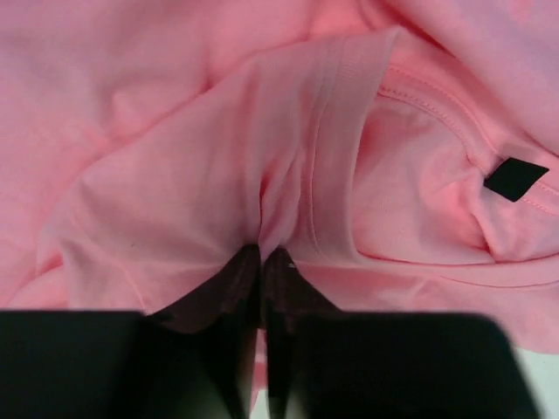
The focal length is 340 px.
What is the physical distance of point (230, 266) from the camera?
0.372 feet

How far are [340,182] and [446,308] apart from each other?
0.298 feet

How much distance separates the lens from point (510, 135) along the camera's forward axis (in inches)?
5.16

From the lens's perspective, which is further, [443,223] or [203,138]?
[443,223]

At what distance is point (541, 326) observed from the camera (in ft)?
0.583

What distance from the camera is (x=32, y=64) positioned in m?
0.108

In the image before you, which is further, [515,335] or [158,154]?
[515,335]

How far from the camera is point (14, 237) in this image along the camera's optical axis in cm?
13.5

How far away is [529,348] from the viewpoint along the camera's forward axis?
7.26 inches

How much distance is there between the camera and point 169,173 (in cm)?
12.5

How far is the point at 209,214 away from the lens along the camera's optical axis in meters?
0.132

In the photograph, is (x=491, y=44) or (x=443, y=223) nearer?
(x=491, y=44)

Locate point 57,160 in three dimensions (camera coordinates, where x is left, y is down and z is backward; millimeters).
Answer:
(79, -20, -123)

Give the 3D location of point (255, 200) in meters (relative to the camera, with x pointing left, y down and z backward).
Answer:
(0.008, -0.006, -0.131)

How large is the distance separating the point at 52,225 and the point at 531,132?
0.186 meters

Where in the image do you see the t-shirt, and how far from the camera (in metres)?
[175,157], 0.123 metres

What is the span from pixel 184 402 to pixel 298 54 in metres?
0.105

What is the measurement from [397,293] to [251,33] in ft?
0.411
